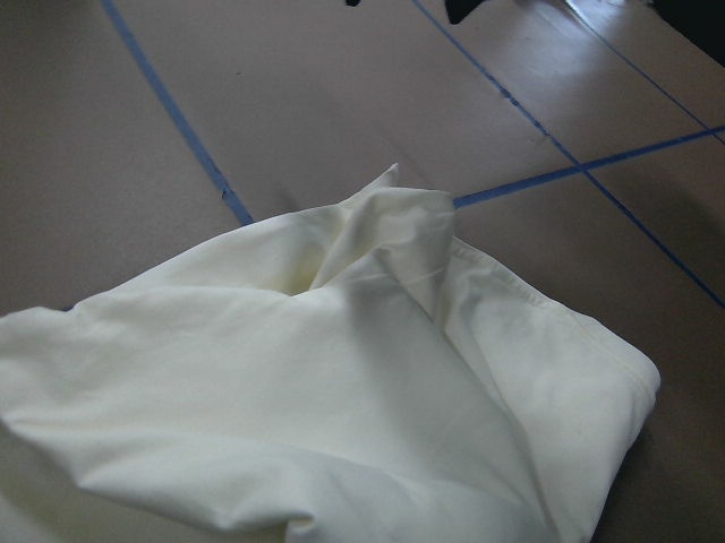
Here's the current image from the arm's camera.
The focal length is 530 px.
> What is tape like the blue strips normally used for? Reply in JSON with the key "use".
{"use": "marking or masking surfaces"}
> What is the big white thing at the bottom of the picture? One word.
Cloth
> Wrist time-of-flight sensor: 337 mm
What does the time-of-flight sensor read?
The time-of-flight sensor reads 337 mm.
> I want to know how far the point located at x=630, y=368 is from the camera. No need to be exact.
12 inches
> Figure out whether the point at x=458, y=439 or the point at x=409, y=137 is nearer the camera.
the point at x=458, y=439
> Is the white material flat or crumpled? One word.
Crumpled
